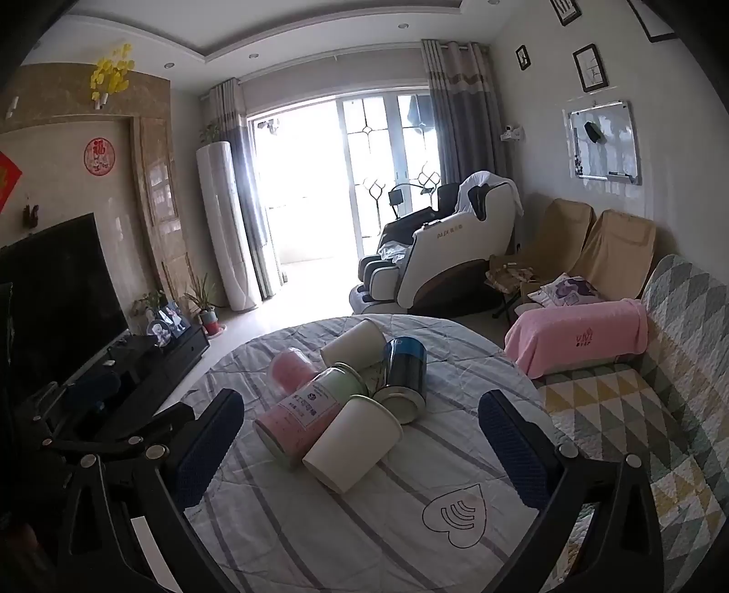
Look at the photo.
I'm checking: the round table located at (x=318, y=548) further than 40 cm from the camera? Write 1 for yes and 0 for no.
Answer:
0
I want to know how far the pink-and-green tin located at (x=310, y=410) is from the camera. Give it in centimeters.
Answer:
~28.1 cm
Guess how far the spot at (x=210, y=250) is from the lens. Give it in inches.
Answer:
~98.8 in
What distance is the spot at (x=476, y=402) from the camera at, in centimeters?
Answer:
~32.3 cm
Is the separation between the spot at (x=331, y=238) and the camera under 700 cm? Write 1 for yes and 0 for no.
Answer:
1
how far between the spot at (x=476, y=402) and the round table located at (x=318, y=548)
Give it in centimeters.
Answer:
~25.1 cm
